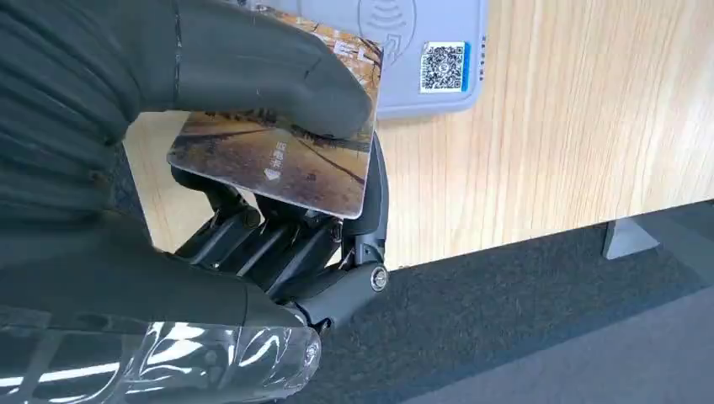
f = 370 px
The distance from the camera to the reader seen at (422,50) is one hundred sixty-seven millimetres.
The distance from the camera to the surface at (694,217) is one thousand ninety-six millimetres.
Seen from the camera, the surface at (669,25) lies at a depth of two hundred thirty-three millimetres.
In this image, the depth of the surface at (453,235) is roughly two hundred thirty-seven millimetres.
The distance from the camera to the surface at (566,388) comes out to one thousand six hundred five millimetres.
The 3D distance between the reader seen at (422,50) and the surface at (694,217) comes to one thousand three hundred sixty-four millimetres.
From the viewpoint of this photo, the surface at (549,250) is one thousand two hundred thirty-five millimetres away.
